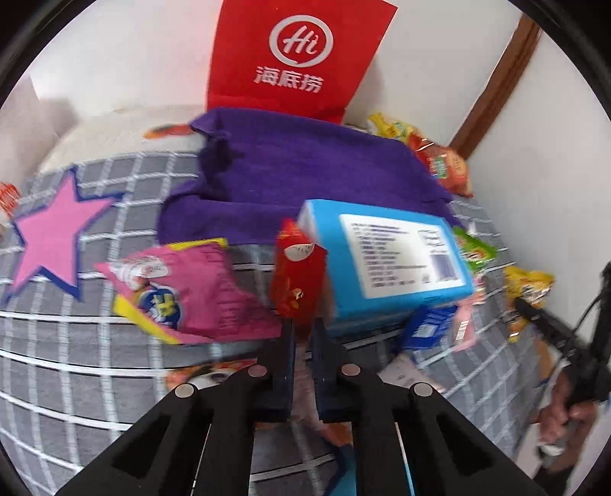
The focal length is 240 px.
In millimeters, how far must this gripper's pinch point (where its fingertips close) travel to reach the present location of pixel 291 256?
43

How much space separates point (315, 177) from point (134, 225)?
206 mm

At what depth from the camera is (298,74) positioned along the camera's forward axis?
245mm

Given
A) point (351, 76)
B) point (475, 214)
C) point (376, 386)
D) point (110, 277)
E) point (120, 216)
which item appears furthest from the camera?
point (475, 214)

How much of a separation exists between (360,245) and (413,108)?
1.747 ft

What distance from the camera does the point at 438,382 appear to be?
17.1 cm

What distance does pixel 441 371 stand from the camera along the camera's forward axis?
18.0cm

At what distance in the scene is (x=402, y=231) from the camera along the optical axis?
6.77 inches

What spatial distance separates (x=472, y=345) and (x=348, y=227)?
0.688 feet

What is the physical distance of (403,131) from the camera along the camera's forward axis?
0.376m

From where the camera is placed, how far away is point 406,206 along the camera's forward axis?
300 mm

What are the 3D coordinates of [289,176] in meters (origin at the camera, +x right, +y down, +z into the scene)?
(-0.014, -0.102, 0.255)

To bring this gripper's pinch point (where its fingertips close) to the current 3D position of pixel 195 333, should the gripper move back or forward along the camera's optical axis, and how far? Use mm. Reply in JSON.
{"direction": "back", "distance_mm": 29}

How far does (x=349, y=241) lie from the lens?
0.491 ft

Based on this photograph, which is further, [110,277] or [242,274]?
[242,274]

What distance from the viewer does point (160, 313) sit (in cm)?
9.2

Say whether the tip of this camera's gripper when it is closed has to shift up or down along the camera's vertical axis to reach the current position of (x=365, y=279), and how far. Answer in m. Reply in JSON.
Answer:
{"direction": "up", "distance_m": 0.026}

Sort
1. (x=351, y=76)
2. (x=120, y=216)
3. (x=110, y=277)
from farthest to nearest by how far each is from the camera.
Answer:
(x=351, y=76) > (x=120, y=216) > (x=110, y=277)

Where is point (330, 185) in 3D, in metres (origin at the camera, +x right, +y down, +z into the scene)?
(0.035, -0.096, 0.270)

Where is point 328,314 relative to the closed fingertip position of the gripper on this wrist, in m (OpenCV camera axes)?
(0.016, -0.006, 0.003)

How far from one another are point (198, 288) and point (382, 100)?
54.2 centimetres

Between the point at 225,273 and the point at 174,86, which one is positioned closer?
the point at 225,273

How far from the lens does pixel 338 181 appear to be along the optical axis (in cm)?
28.0

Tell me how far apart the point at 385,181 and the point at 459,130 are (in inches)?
19.53

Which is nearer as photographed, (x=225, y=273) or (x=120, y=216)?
(x=225, y=273)

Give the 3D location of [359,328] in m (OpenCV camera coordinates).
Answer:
(0.043, 0.047, 0.165)

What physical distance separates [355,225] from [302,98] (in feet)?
0.834
